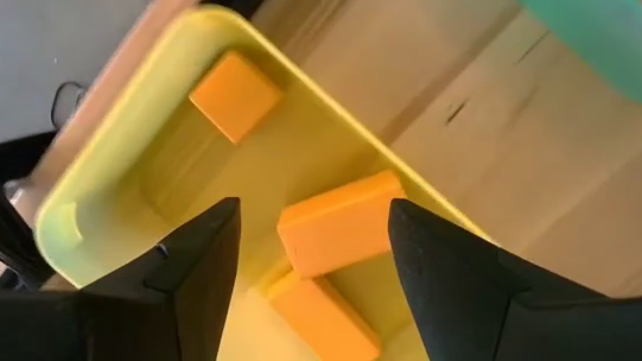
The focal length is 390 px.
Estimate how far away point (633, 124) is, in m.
0.179
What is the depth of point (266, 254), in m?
0.215
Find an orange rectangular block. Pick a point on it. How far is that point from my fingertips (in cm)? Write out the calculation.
Where the fingertips would meet: pixel (321, 218), depth ≈ 11.0 cm
Orange rectangular block: pixel (313, 308), depth ≈ 19.7 cm
Forward = object depth − fingertip depth = 19.7 − 11.0 = 8.7 cm
Right of the fingertips ≈ 0.4 cm
Down from the fingertips ≈ 6.2 cm
Total distance = √(forward² + right² + down²) = √(8.7² + 0.4² + 6.2²) = 10.7 cm
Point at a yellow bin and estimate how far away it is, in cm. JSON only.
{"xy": [158, 165], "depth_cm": 21.2}
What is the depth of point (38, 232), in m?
0.155
